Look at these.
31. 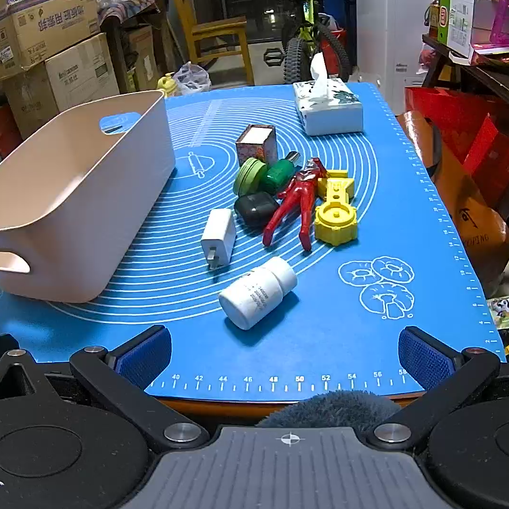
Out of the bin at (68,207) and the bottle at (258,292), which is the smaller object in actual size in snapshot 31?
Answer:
The bottle.
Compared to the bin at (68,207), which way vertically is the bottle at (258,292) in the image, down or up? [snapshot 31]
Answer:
Down.
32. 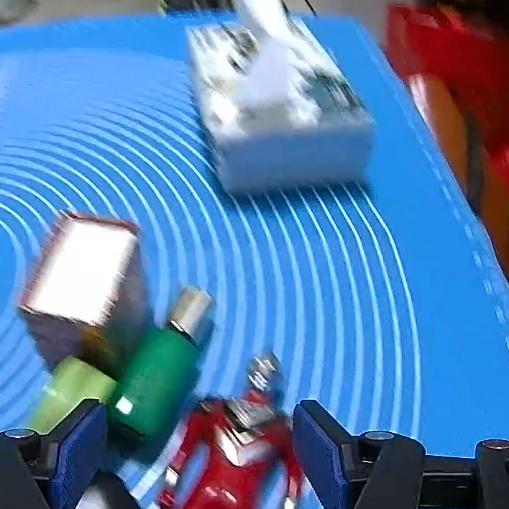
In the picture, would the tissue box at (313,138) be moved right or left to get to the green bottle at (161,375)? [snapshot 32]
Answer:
Left.
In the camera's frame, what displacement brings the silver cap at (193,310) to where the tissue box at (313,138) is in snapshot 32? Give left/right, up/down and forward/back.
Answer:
Right 0.06 metres, up 0.09 metres, forward 0.05 metres.
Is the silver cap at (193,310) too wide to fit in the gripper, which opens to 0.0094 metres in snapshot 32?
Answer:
Yes.
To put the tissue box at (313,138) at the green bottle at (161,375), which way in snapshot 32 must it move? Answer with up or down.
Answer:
Down.
